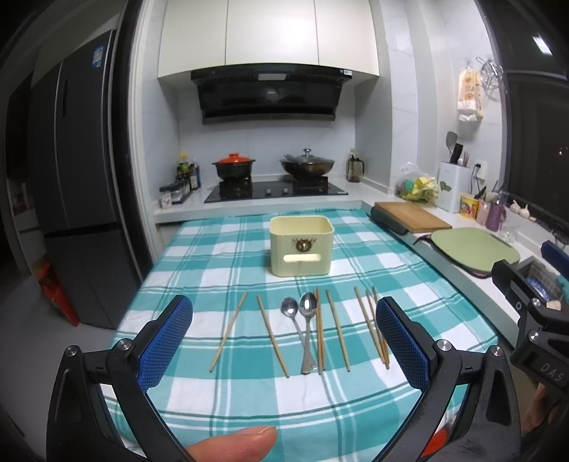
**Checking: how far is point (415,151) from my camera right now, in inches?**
around 40.7 inches

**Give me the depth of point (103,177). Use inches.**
around 29.3 inches

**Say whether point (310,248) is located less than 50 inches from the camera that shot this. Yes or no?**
yes

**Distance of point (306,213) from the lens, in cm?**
around 99.2 centimetres

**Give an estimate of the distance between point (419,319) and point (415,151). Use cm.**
around 103.9 centimetres

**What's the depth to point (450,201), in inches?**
around 33.5 inches

